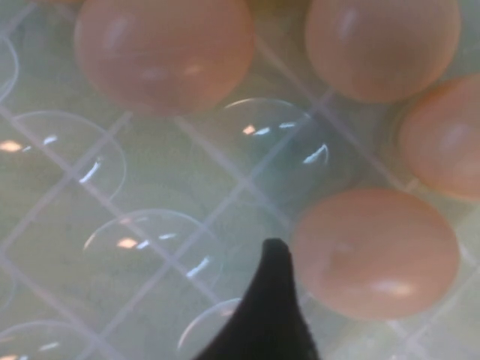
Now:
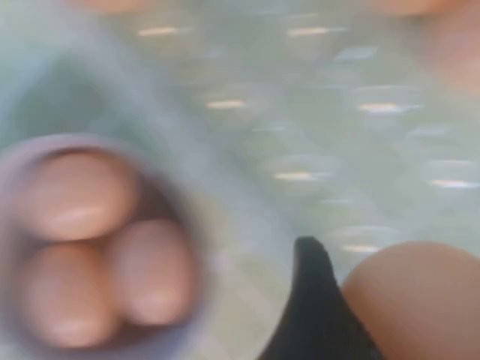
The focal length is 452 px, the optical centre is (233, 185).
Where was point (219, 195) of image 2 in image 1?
out of view
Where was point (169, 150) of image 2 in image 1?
out of view
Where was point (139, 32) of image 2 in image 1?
out of view
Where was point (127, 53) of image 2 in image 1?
out of view
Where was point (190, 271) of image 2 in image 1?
out of view
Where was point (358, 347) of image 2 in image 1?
on the gripper
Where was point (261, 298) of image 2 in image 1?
out of view
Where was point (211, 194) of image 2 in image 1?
out of view
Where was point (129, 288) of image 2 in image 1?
out of view
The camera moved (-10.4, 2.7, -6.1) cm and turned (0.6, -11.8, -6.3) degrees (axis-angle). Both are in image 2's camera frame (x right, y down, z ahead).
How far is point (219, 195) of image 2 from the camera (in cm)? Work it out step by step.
In image 1: out of view, so can't triangulate
Depth by eye ~ 25.3 cm
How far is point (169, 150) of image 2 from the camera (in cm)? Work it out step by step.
In image 1: out of view, so can't triangulate
Depth by eye ~ 25.3 cm
